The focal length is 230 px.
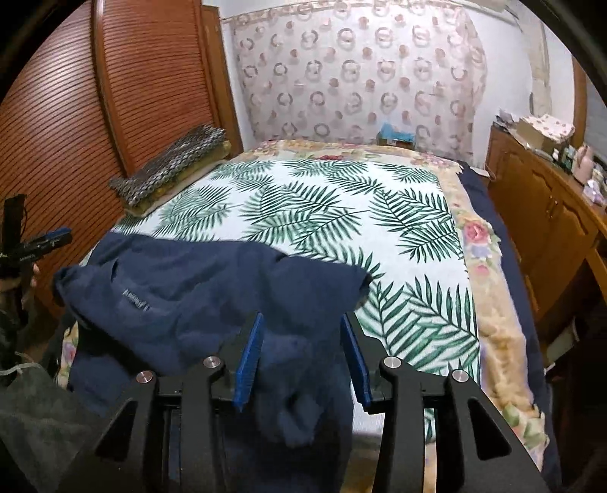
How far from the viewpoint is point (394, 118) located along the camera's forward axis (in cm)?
165.0

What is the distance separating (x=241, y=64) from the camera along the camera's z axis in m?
1.63

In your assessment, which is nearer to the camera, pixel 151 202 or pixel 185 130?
pixel 151 202

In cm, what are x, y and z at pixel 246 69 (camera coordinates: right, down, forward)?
(-55.0, -182.4, 167.0)

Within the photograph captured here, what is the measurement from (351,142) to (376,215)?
6.465ft

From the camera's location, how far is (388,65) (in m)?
1.33

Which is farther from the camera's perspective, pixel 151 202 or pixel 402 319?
pixel 151 202

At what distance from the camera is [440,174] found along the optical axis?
1.07 m

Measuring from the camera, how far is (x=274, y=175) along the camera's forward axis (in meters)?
0.43

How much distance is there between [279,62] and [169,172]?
196.5cm

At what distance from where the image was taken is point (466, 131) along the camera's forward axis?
4.659 ft

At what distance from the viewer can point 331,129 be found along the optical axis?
1927 millimetres

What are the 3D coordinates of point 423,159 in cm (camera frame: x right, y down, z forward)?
(74.5, -61.5, 121.5)

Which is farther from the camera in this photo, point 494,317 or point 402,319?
point 494,317

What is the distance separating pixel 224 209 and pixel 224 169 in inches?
8.53

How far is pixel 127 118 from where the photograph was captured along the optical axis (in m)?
0.67

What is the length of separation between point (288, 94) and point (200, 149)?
1.83 metres

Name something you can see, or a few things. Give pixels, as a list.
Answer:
- wooden cabinet (550, 212)
